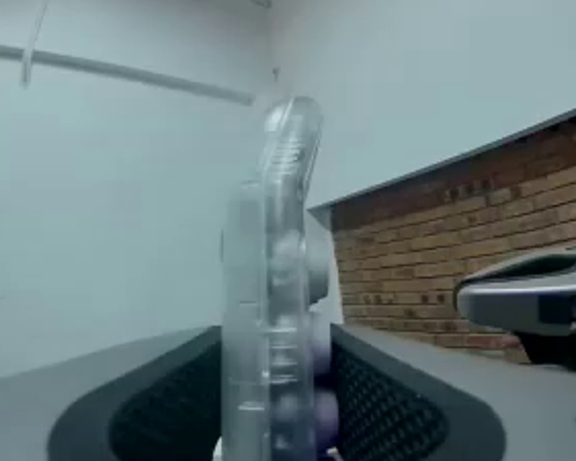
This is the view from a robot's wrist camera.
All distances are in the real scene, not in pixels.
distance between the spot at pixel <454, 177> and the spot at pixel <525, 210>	0.4 meters
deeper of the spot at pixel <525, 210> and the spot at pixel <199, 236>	the spot at pixel <199, 236>
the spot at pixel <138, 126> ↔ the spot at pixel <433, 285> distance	1.8 meters
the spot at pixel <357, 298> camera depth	1.8 meters
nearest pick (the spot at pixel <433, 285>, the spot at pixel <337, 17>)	the spot at pixel <433, 285>
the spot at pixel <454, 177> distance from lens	1.4 meters
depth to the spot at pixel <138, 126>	1.6 meters
